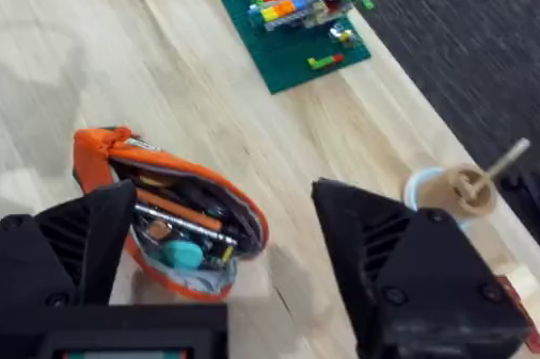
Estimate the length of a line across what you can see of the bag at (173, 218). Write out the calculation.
Real size: about 20.5 cm
Edges: (74, 147), (237, 263)
Size in pixels = sqrt((237 - 74)^2 + (263 - 147)^2) = 200 px
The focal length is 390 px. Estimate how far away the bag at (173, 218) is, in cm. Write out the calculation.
Distance = focal length * real size / size in pixels = 390 * 20.5 / 200 = 40.0 cm
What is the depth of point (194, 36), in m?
0.527
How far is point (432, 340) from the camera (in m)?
0.088
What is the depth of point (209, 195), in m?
0.429
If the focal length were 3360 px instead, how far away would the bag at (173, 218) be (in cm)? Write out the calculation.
Distance = focal length * real size / size in pixels = 3360 * 20.5 / 200 = 344.4 cm
